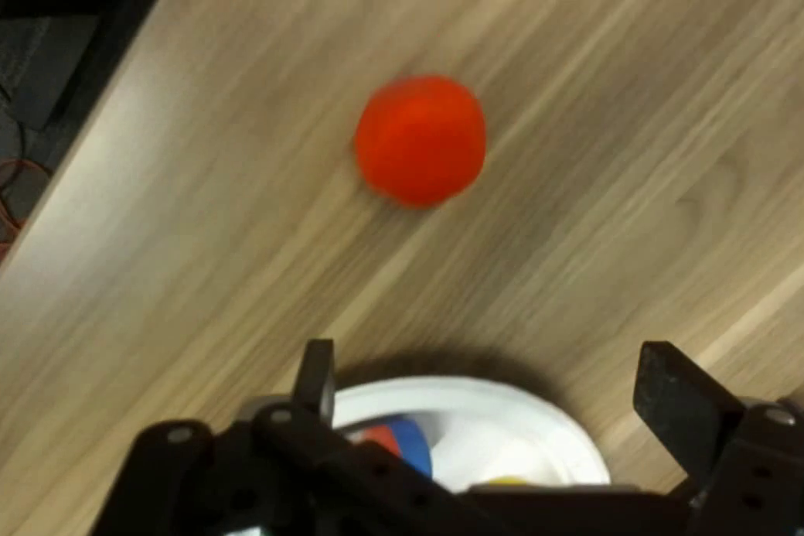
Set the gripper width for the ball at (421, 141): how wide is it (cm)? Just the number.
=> 4.5
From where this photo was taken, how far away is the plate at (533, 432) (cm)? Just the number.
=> 26.9
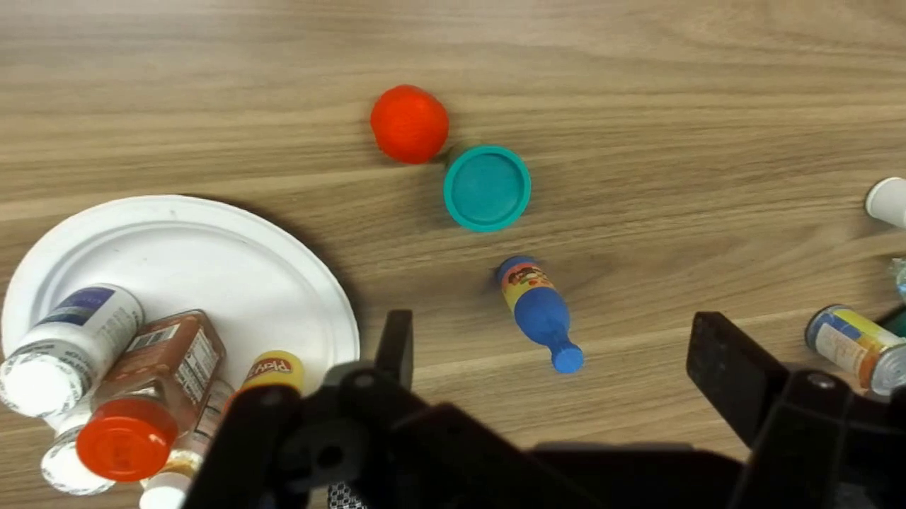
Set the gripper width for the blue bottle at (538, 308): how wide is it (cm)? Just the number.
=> 3.2
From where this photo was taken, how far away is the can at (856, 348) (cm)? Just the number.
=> 38.7
